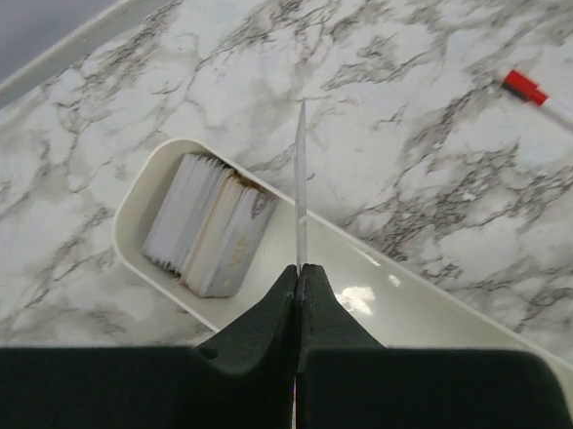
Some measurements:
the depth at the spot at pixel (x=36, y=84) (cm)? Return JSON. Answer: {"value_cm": 47.0}
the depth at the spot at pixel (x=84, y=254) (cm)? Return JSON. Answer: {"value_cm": 41.7}
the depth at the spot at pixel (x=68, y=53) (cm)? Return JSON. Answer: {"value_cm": 46.2}
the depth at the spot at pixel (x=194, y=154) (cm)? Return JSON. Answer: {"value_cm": 33.6}
